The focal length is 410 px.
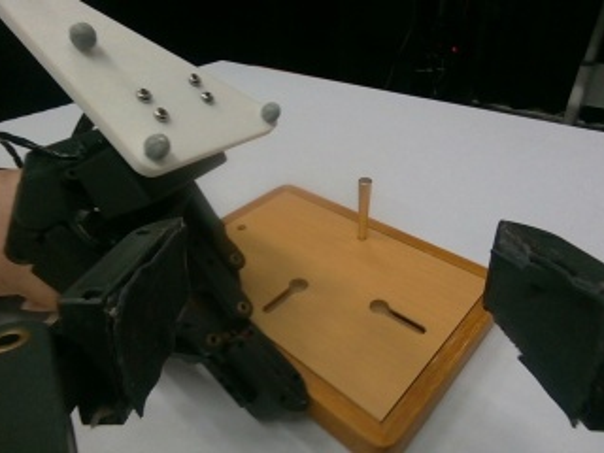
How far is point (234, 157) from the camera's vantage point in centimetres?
40.6

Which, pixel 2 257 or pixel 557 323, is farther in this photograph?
pixel 2 257

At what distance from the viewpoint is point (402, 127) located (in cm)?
45.1

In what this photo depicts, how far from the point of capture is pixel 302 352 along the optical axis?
0.19 m

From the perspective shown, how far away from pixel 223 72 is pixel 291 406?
2.047 feet

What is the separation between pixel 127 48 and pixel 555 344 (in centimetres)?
12.6

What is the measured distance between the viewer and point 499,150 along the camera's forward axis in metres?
0.40

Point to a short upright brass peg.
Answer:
[363, 206]

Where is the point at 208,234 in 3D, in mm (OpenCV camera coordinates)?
(-40, 4, 175)

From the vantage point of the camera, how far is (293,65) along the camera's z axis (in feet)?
5.53

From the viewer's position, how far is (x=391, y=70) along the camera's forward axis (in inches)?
76.22

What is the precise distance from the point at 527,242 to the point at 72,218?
0.438ft

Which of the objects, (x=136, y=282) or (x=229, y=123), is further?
(x=229, y=123)

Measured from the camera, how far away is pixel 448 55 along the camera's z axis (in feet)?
6.29

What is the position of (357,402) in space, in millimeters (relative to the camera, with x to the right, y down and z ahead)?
(23, 72, 166)

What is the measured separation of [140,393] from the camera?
7.0 centimetres

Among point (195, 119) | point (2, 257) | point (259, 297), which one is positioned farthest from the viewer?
point (259, 297)

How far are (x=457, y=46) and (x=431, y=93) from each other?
0.25 m
